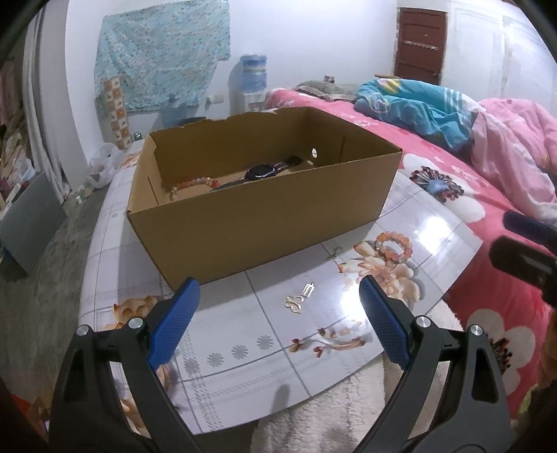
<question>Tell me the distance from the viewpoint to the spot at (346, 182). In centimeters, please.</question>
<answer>20.6 cm</answer>
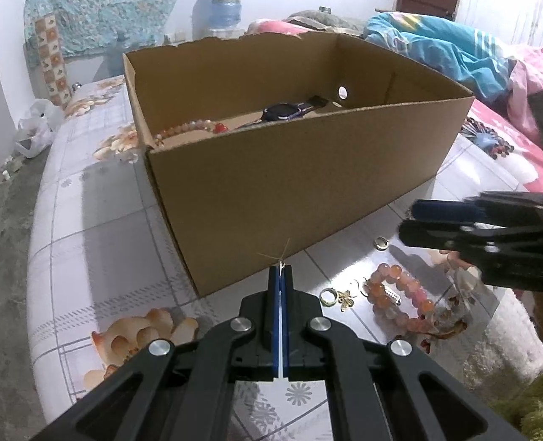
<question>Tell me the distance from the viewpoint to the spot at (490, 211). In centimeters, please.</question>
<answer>14.0 cm</answer>
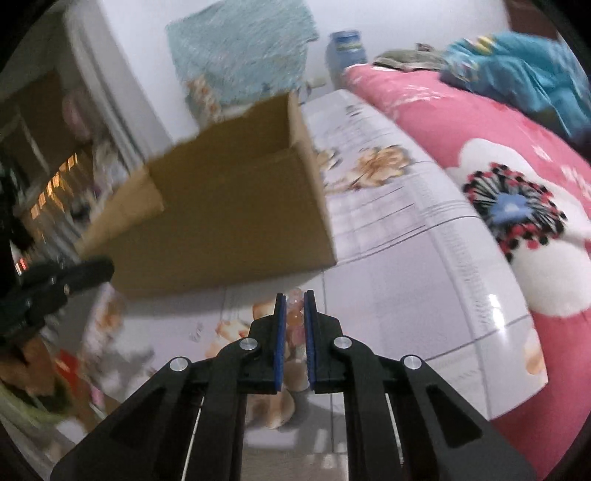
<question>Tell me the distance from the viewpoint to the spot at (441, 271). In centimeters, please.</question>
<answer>13.8 cm</answer>
